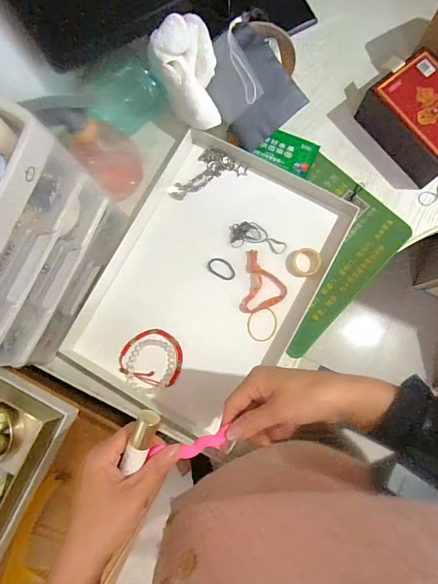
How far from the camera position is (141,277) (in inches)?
20.51

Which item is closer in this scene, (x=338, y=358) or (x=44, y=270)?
(x=44, y=270)

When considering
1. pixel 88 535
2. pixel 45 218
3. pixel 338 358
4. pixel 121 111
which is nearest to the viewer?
pixel 88 535

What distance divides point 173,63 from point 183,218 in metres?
0.187

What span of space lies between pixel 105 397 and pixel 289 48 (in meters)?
0.524

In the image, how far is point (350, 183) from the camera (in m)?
0.514

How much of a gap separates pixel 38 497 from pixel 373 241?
0.505 metres

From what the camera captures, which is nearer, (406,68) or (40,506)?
(40,506)

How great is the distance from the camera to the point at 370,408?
1.045 ft

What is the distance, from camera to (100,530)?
283 mm

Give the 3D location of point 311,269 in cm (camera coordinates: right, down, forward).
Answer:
(12.1, -2.9, 48.8)

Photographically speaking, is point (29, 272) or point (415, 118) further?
point (415, 118)

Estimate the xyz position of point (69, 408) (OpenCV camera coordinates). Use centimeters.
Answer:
(-16.6, 12.9, 41.5)

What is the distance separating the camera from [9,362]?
424mm

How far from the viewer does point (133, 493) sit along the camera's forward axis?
0.302 metres

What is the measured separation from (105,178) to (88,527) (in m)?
0.425

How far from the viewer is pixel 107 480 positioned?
0.980 feet

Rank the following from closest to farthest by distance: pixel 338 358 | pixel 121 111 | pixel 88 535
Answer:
pixel 88 535
pixel 121 111
pixel 338 358

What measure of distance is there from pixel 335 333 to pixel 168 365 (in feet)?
3.215

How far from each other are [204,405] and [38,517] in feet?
0.711

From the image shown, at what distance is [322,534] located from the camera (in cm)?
22.7

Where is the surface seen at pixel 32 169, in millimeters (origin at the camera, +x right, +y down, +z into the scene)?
(-157, -103, 315)

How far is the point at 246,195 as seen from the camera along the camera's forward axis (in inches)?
20.46
